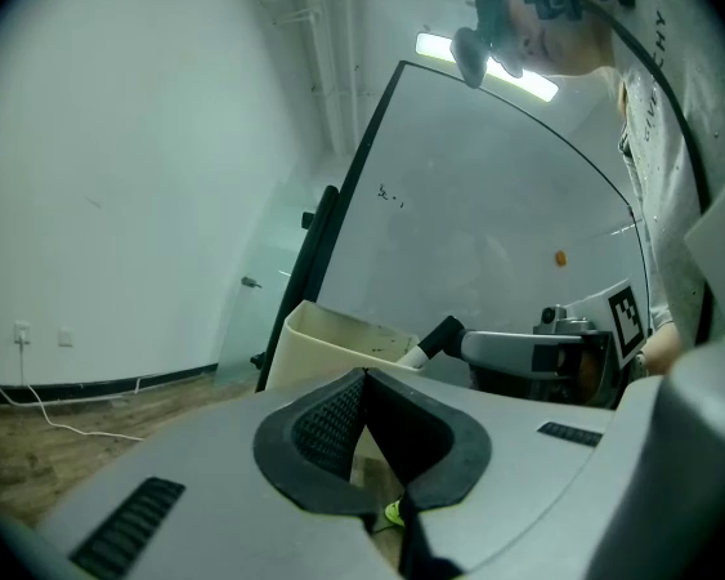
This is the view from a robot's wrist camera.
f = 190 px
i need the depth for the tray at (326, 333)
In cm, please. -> around 19.7 cm
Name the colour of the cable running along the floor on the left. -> White
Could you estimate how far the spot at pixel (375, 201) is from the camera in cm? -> around 28.0 cm
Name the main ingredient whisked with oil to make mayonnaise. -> Egg yolk
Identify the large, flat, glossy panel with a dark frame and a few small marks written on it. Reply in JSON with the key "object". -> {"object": "whiteboard"}
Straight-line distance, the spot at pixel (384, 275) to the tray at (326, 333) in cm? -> around 11.6 cm
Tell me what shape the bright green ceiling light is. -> The light is white, not green; it's a long strip.
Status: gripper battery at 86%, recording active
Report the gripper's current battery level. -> The gripper's battery is at 86%.
